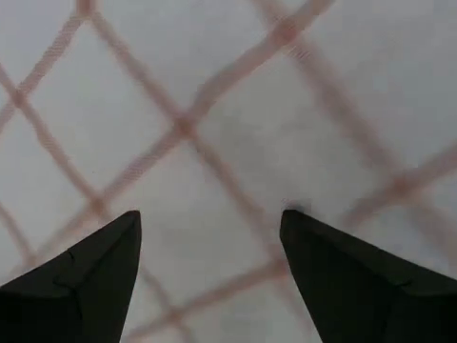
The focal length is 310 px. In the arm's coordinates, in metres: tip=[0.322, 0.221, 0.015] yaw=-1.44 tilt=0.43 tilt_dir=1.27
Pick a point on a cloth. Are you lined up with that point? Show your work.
Cloth: at (203, 112)
Spot straight below the gripper: (232, 209)
Gap right in the image ≈ -0.013 m
Gap up in the image ≈ 0.039 m
Image right, in the arm's axes = (cos(yaw), sin(yaw)) = (cos(-1.44), sin(-1.44)) = (0.130, -0.991)
Image up, in the arm's axes = (-sin(yaw), cos(yaw)) = (0.991, 0.130)
Move = gap right · image right + gap up · image up = -0.013 · (0.130, -0.991) + 0.039 · (0.991, 0.130) = (0.037, 0.018) m
New position = tip + move = (0.322, 0.221) + (0.037, 0.018) = (0.359, 0.239) m
Length of the move = √(0.037² + 0.018²) = 0.041 m
Lined up (within 0.02 m)? 0.041 ≥ 0.02, so no
